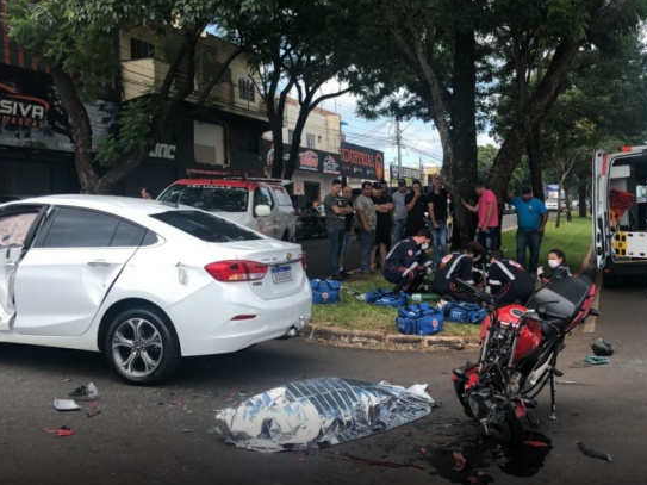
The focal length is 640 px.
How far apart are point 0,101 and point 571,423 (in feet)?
54.7

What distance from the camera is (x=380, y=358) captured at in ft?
22.0

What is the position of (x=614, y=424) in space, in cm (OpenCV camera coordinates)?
(209, 131, 457)

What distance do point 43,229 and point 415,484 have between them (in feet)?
13.0

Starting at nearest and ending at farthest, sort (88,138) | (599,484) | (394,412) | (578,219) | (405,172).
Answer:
(599,484) < (394,412) < (88,138) < (578,219) < (405,172)

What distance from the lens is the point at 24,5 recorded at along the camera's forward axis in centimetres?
1471

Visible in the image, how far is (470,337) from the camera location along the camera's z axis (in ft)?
23.3

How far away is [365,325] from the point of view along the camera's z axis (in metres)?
7.56

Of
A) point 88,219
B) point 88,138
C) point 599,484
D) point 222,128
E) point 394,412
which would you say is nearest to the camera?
point 599,484

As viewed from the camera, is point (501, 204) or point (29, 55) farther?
point (29, 55)

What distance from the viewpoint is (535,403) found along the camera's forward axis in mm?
4551

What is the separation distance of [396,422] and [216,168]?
21681mm

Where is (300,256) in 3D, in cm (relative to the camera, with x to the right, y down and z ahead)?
(-21, 14, 614)

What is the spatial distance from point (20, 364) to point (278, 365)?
2.38 metres

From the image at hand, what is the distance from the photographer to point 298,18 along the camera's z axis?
16.7 metres

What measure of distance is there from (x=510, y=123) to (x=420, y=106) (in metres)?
3.57

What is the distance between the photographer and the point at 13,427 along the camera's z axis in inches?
175

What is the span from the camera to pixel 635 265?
34.2ft

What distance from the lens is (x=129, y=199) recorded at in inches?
243

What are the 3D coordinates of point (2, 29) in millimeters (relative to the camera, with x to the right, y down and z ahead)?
(-8306, -5532, 16889)

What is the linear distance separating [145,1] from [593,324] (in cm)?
854

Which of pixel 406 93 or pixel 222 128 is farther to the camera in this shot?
pixel 222 128
